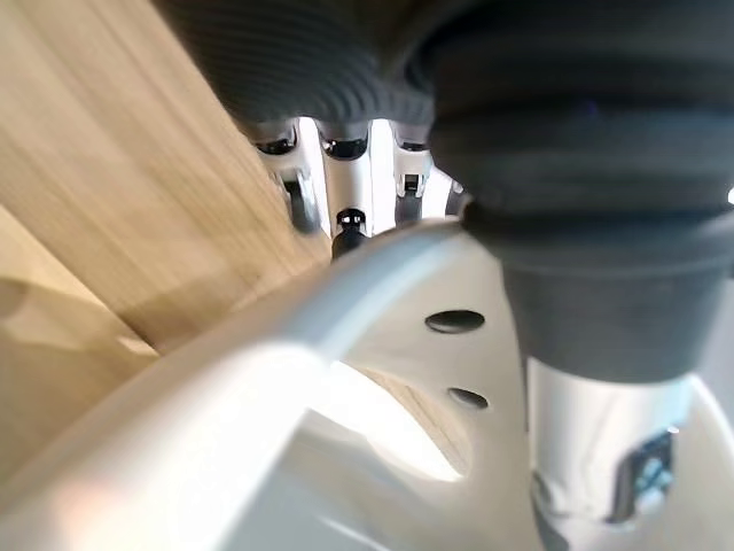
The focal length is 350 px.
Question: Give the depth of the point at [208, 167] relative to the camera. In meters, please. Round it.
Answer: 0.13

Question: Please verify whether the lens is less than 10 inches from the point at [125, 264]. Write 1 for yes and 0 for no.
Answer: 1

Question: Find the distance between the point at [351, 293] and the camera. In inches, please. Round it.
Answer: 3

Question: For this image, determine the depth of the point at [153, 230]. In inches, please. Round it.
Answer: 5

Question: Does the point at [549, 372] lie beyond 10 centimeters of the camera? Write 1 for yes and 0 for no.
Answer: 0

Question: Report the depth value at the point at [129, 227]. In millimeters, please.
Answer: 137

